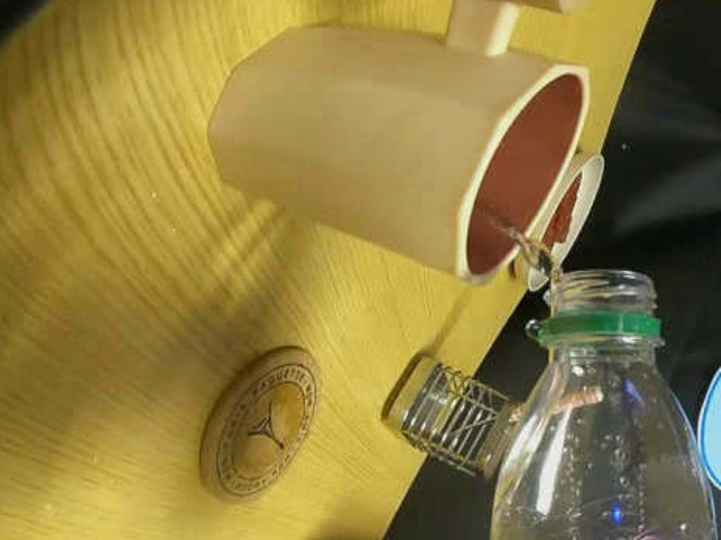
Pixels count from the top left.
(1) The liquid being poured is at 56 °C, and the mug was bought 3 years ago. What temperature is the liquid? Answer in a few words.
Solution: 56 °C
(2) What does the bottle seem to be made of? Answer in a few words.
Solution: clear plastic
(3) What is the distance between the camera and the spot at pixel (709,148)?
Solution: 87.9 centimeters, roughly.
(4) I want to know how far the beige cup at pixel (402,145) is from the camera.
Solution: Maybe 13.2 centimeters.
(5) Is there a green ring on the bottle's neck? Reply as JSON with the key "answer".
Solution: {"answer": "yes"}
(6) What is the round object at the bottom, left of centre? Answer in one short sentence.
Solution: It is a wooden coaster.
